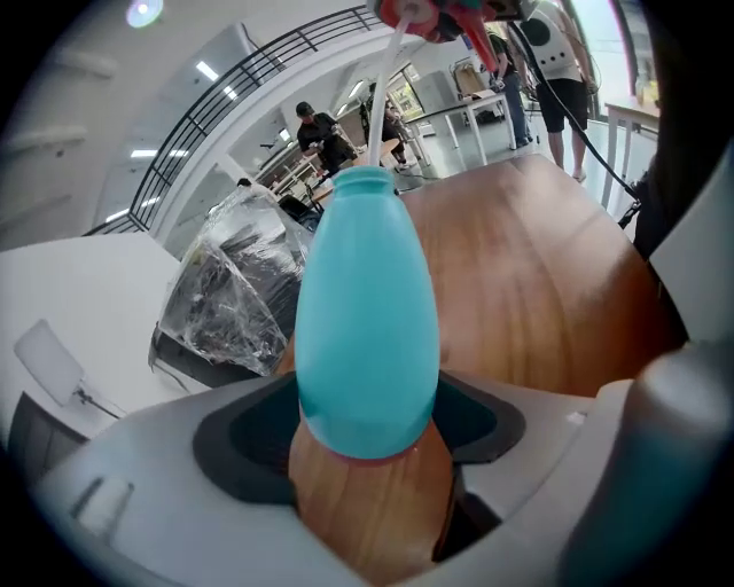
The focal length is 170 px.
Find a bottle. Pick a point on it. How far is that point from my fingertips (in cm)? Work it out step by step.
Where the fingertips would meet: at (378, 367), depth ≈ 11.0 cm
Bottle: at (365, 319), depth ≈ 5.8 cm
Ahead = object depth - fingertip depth = 5.8 - 11.0 = -5.2 cm
Right of the fingertips ≈ -0.8 cm
Down from the fingertips ≈ -4.3 cm
Distance = sqrt(ahead^2 + right^2 + down^2) = sqrt((-5.2)^2 + (-0.8)^2 + (-4.3)^2) = 6.8 cm
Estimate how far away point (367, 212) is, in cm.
6.2
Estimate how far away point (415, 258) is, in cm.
6.5
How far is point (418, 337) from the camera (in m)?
0.061
